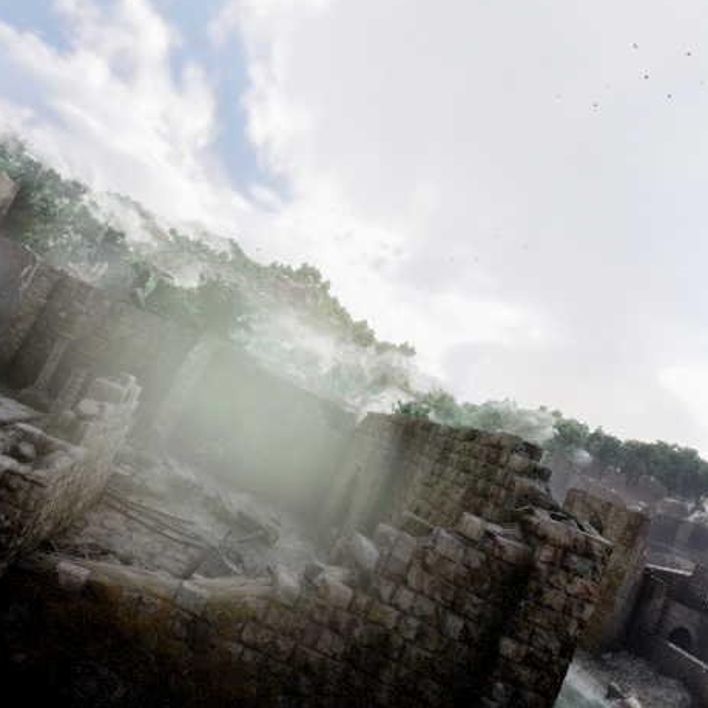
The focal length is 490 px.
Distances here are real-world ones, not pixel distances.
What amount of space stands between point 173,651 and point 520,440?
864 cm

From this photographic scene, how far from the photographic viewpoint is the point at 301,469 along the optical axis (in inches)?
1120

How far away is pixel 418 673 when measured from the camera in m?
9.25

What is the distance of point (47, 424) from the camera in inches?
662

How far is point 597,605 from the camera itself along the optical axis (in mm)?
41228

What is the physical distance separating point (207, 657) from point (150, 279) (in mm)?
35305

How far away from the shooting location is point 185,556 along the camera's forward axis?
47.2 ft

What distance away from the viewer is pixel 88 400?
1069 centimetres

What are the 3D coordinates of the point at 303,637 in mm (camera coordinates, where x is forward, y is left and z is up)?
(8903, 957, -5068)

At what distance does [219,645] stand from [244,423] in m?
19.8

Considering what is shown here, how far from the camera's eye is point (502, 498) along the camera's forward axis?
11.8 m

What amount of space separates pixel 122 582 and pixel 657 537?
90.9 m

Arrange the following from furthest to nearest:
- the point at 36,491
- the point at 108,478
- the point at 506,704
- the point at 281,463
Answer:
the point at 281,463 → the point at 108,478 → the point at 506,704 → the point at 36,491

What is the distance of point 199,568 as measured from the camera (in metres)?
13.4

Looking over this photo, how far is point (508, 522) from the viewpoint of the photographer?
1075 cm

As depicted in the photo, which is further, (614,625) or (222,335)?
(222,335)

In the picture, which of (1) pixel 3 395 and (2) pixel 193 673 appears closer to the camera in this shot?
(2) pixel 193 673

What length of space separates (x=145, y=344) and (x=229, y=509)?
38.8 ft

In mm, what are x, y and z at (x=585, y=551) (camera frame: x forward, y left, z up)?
(9653, -4173, -3623)

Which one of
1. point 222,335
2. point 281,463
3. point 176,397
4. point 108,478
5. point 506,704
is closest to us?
point 506,704

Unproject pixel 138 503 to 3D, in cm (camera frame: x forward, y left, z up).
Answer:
(1602, 729, -503)

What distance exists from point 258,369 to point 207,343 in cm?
484

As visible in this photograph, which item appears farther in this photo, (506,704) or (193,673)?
(506,704)
